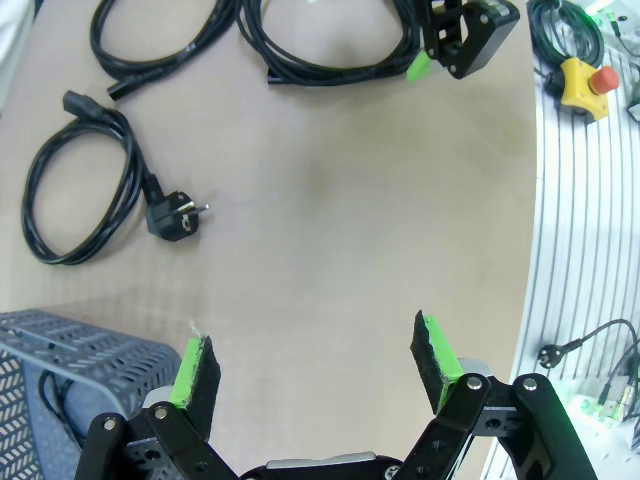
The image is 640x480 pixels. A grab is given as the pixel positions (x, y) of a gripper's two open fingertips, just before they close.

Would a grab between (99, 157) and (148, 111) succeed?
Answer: Yes

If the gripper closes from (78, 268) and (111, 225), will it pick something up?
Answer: No

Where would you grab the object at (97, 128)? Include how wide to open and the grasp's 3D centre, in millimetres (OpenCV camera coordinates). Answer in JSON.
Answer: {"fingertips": [[97, 220], [120, 248]], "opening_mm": 36, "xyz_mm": [-191, -10, 288]}

